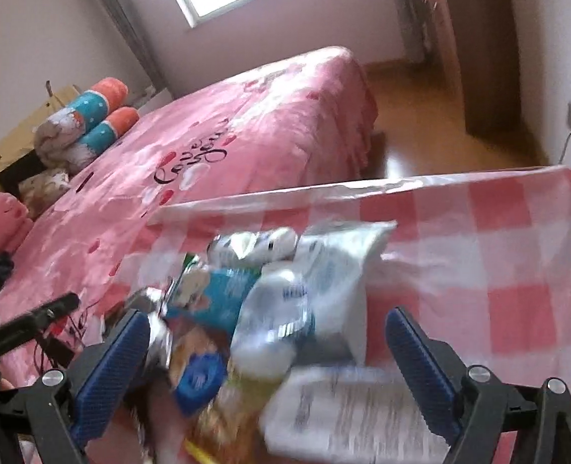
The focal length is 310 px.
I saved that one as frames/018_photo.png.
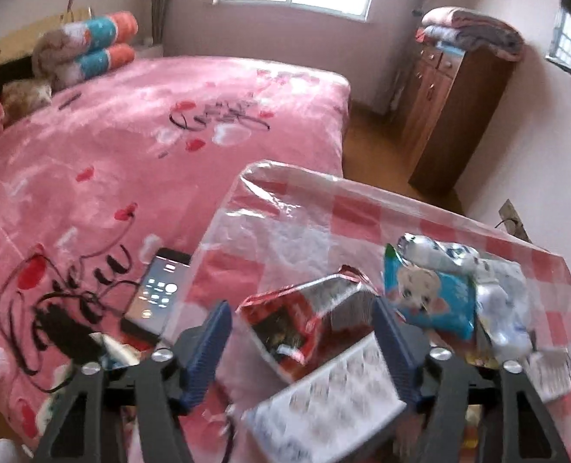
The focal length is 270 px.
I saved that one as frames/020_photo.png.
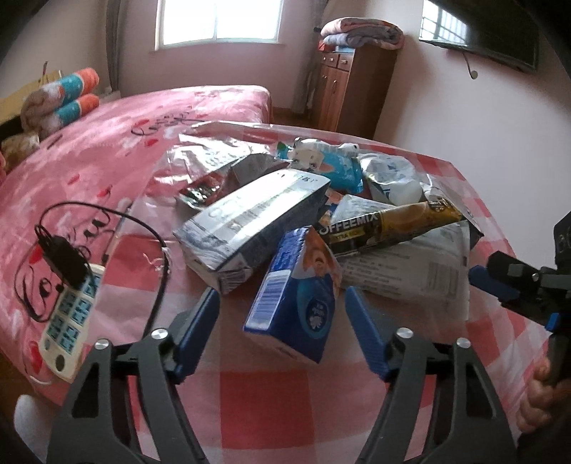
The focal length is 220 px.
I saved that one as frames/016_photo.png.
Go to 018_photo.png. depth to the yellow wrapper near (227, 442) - 0.172 m
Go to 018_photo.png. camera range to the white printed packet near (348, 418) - 0.149 m
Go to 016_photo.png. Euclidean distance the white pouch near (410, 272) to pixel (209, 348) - 0.159 m
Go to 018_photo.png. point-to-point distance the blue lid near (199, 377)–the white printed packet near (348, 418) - 0.132 m
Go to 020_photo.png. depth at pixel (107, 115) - 0.650 m
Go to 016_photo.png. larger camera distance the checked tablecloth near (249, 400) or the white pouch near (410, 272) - the white pouch
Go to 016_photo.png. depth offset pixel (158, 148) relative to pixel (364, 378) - 0.366 m
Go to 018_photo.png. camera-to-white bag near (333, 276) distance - 0.222 m
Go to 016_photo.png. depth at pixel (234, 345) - 0.129 m
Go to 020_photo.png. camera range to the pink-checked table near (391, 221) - 0.287 m
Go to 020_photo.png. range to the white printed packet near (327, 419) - 0.120 m
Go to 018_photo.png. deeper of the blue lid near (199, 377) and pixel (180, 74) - pixel (180, 74)
